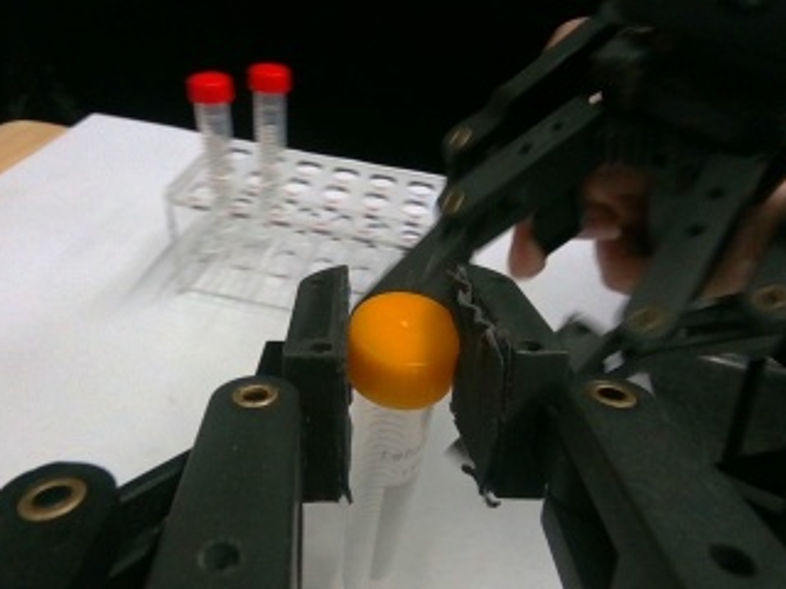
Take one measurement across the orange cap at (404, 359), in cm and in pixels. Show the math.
Actual size ≈ 1.9 cm
Endpoints: (404, 293), (404, 408)
Apparent size = 408 - 293 = 115 px
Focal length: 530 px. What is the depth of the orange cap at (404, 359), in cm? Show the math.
Distance from the camera = focal length * actual size / apparent size = 530 * 1.9 / 115 = 8.8 cm
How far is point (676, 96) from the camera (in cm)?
13.0
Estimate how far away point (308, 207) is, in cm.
30.5
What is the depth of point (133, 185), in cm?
43.6
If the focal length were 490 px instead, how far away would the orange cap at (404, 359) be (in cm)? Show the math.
Distance from the camera = focal length * actual size / apparent size = 490 * 1.9 / 115 = 8.1 cm
